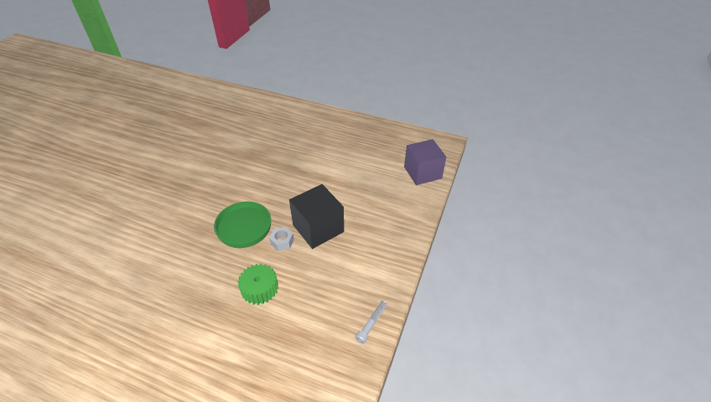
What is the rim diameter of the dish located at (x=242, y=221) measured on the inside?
about 7 cm
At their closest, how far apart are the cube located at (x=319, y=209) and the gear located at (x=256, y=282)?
about 6 cm
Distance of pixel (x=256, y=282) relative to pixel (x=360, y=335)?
about 13 cm
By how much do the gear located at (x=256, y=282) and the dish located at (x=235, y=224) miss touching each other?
about 4 cm
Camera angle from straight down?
about 44 deg
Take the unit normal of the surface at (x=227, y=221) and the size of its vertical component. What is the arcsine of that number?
about 89 deg
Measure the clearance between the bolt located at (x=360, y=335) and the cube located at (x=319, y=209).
about 11 cm
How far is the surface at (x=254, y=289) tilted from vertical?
about 89 deg
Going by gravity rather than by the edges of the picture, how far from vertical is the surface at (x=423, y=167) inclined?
about 0 deg
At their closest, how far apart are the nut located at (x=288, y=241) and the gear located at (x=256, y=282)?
about 3 cm
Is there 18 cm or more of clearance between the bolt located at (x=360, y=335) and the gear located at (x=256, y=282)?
no
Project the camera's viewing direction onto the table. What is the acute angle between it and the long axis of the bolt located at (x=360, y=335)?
about 32 deg
